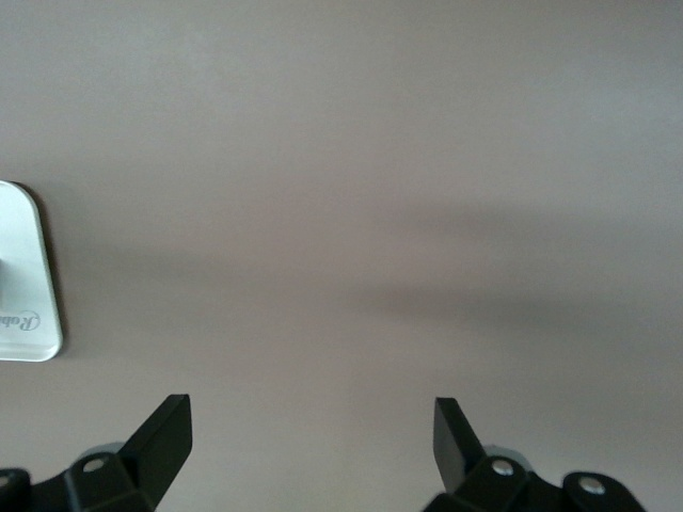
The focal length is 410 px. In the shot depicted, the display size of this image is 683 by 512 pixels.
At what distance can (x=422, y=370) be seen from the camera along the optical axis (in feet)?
1.611

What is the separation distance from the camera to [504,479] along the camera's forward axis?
0.100 metres

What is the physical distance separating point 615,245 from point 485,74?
0.228 m

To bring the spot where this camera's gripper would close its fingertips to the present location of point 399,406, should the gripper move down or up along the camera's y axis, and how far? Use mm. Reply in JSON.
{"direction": "down", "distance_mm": 124}

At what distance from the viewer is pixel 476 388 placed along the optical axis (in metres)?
0.495

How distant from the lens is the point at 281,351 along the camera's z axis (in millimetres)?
493

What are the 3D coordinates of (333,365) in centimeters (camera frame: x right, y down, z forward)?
(-1.3, 12.9, 49.4)

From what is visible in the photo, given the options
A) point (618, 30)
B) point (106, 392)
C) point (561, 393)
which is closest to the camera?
point (618, 30)

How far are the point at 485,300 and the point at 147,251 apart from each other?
1.255 feet

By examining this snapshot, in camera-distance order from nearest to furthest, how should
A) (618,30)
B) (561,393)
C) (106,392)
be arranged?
1. (618,30)
2. (561,393)
3. (106,392)

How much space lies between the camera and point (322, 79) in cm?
40.1

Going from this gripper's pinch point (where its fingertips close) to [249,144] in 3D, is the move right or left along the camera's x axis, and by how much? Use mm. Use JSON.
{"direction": "left", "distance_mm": 87}

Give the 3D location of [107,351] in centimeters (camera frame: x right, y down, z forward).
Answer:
(-29.2, 11.6, 50.6)

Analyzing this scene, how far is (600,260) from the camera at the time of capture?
0.441 m

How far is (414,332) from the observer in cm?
47.7

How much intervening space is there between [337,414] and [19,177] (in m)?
0.452

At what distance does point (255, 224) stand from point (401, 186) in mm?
161

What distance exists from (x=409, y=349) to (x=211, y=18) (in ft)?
1.320

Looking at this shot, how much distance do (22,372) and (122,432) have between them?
145mm

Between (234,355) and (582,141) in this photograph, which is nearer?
(582,141)

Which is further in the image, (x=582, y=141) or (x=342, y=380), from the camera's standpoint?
(x=342, y=380)

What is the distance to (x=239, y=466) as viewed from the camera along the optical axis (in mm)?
548

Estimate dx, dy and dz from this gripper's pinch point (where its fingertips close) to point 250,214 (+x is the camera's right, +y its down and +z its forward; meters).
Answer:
(-0.090, -0.106, 0.281)

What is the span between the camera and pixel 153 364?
508 mm

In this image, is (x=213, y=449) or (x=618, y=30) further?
(x=213, y=449)

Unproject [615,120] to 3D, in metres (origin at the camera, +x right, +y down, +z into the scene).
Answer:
(0.264, -0.134, 0.399)

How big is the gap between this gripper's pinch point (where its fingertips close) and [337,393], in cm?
35.9
